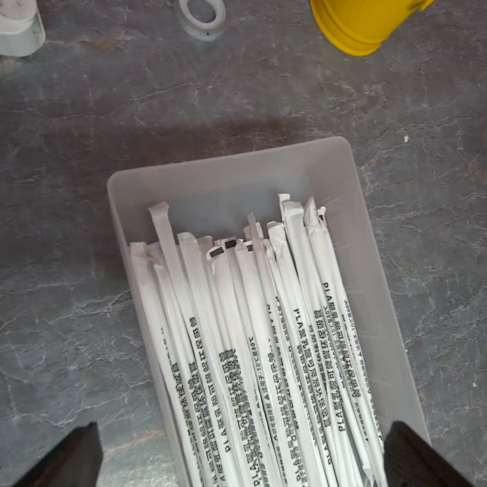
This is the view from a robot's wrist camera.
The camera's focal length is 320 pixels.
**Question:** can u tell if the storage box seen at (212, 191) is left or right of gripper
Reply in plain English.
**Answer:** To bring the tool in line with the storage box seen at (212, 191), nudge it left.

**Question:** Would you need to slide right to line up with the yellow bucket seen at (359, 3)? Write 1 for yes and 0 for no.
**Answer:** 1

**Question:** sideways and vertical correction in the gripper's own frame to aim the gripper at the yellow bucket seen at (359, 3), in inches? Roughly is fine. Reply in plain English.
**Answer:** The in-plane displacement from the gripper axis to the yellow bucket seen at (359, 3) amounts to 4 in right and 6 in up.

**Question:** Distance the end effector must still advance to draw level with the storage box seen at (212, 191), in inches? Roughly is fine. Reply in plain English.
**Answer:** Ignoring sideways offset, the storage box seen at (212, 191) is ahead of the fingertips along the gripper's pointing direction by 7 in.

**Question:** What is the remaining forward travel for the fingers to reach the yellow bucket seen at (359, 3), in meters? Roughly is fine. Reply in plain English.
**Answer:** The forward distance from the fingertips along the gripper's pointing direction to the yellow bucket seen at (359, 3) is 0.28 m.

